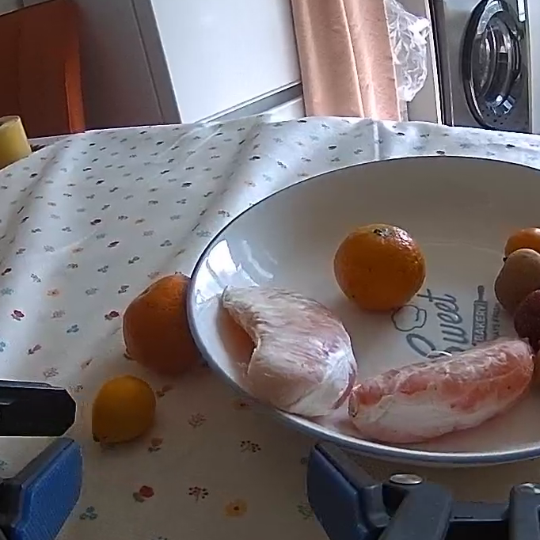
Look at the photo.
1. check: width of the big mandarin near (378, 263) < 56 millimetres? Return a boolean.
True
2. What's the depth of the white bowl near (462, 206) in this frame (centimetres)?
Approx. 27.8 centimetres
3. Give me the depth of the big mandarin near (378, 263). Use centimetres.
Approx. 23.9 centimetres
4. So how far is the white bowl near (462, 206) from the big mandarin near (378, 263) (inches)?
Approx. 3.1 inches
